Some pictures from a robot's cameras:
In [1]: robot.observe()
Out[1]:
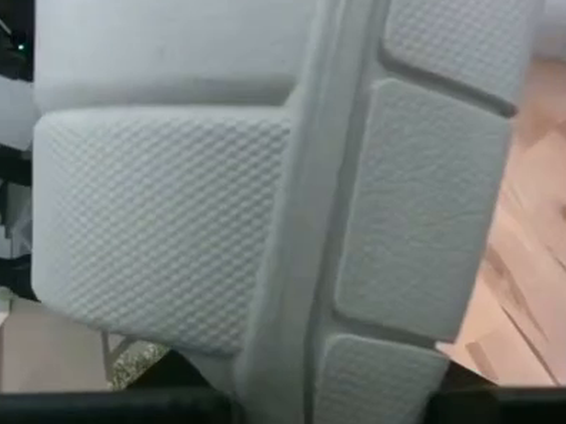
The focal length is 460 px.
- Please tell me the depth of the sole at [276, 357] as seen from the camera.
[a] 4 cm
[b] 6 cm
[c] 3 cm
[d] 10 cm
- b
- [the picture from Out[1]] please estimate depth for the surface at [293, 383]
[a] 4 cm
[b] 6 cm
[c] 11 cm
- b
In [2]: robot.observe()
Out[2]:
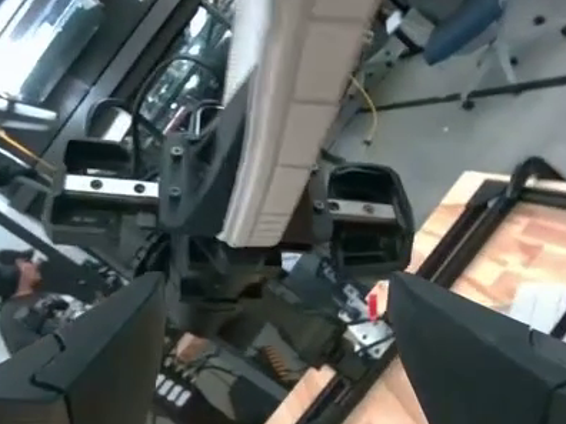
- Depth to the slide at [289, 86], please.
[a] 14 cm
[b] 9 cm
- a
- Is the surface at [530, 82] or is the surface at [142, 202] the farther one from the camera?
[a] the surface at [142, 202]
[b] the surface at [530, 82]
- b
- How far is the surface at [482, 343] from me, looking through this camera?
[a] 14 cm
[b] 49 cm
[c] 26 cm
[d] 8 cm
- d
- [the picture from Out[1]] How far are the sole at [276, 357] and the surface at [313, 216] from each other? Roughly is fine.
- 2 cm
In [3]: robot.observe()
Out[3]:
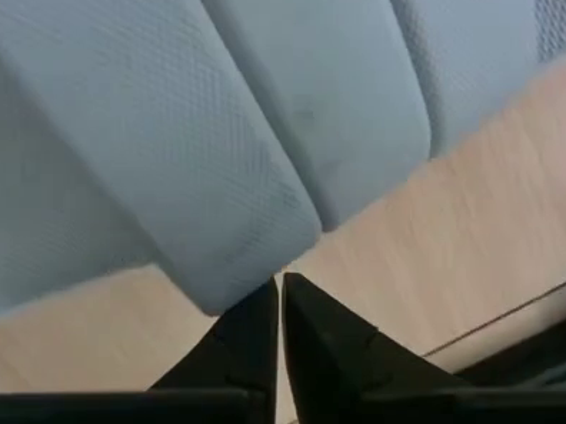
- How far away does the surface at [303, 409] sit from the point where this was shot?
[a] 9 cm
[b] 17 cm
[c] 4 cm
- a
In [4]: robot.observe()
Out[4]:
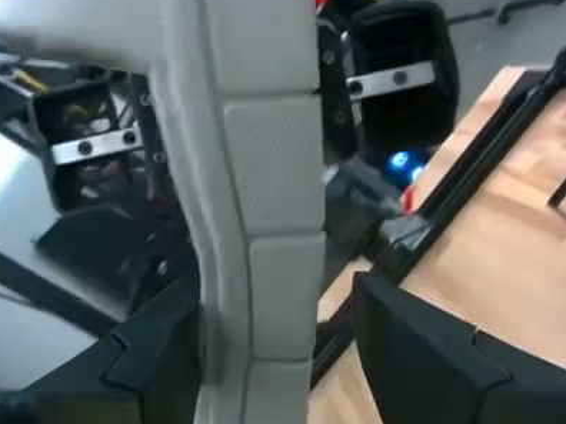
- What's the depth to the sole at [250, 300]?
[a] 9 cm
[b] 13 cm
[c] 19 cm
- a
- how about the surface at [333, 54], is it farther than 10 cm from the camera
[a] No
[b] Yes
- b
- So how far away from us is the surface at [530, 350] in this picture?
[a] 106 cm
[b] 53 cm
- b
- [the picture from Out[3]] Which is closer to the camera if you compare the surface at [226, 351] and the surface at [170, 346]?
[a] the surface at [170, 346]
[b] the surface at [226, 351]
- b
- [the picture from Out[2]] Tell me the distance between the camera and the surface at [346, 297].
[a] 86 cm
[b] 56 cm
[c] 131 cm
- a
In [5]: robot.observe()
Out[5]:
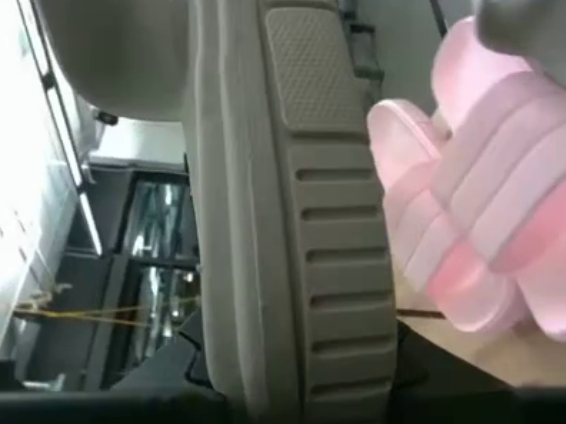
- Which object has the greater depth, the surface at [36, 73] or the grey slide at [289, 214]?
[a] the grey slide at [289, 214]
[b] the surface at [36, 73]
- b
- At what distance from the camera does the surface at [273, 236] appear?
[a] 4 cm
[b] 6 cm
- b
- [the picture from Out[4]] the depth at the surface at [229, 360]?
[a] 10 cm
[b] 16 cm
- a
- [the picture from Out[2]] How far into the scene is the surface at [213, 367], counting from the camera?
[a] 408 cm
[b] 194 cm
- b
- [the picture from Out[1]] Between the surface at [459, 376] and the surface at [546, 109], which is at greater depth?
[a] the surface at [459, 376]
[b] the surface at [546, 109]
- b
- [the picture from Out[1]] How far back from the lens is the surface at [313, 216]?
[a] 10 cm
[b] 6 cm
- b
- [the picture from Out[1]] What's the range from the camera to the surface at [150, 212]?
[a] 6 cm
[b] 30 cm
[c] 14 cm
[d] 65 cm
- a
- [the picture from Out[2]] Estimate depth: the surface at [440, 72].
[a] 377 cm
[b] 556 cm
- a
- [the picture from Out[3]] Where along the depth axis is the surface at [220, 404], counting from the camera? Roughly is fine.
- 3 cm
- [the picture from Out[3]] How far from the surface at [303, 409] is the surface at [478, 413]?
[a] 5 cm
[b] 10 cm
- a
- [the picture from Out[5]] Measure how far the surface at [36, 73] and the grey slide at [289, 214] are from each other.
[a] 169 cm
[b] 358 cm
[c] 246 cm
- b
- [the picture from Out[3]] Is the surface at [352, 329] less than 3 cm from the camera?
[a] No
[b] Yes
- a
